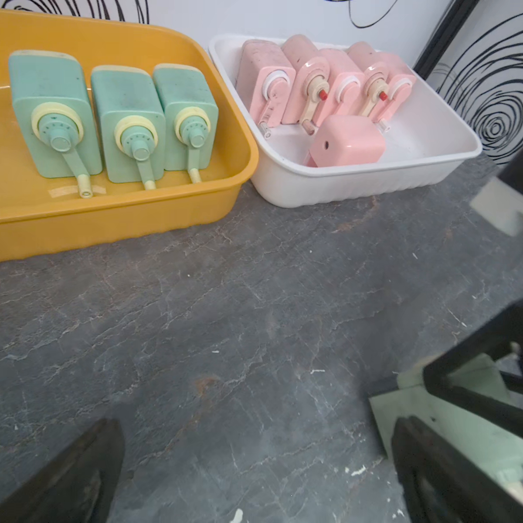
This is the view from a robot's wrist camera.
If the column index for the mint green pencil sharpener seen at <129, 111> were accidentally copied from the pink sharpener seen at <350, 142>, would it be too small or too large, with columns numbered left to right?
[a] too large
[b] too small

a

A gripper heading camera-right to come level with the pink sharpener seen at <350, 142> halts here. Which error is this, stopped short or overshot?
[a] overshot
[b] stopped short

b

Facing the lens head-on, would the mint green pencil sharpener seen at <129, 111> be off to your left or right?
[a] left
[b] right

b

